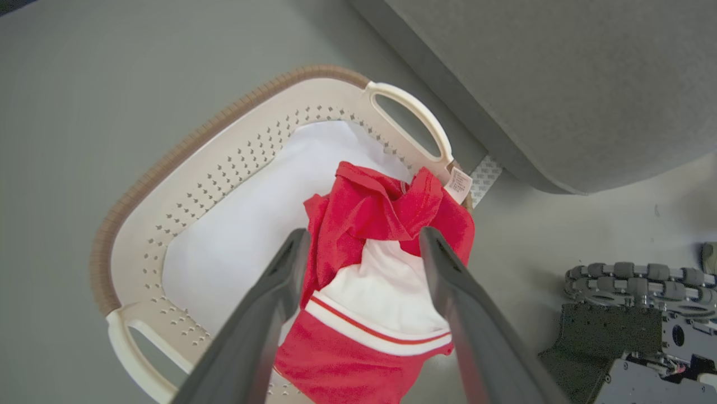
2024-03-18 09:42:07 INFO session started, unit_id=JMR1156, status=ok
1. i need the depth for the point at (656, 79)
231mm.
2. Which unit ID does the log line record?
The log line records the unit ID JMR1156.
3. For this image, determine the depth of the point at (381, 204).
226mm.
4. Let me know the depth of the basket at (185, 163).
222mm.
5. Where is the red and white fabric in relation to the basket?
Partly inside the basket
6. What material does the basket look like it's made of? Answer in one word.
Plastic
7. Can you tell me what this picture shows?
A gripper's two dark fingers reach over red and white fabric in a light-coloured laundry basket on a grey floor, with a large grey object and some wheeled machinery nearby.
